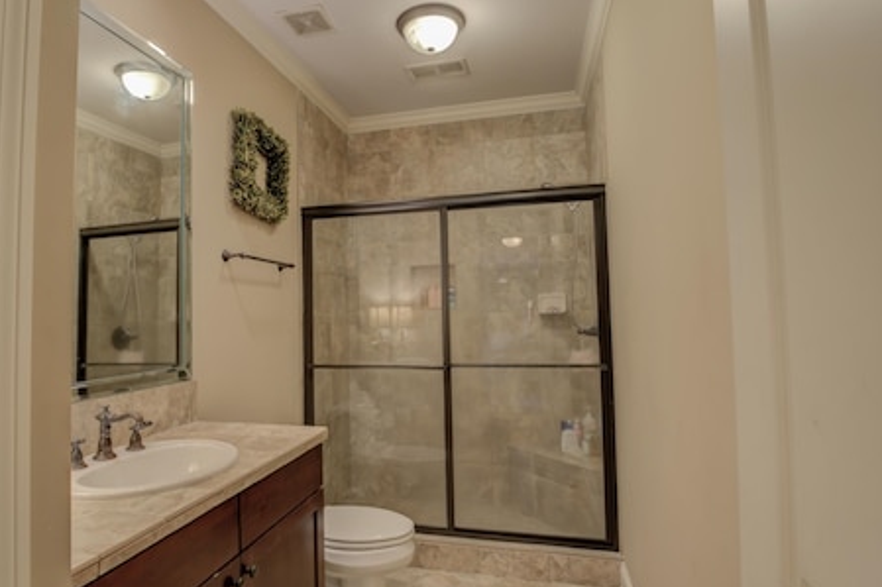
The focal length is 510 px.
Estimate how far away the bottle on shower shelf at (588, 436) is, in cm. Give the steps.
Edges: (589, 409), (591, 456)
Physical span ≈ 24.7 cm
Span in pixels = √((591 - 589)² + (456 - 409)²) = 47 px
Distance from the camera = focal length · physical span / span in pixels = 510 · 24.7 / 47 = 268.0 cm
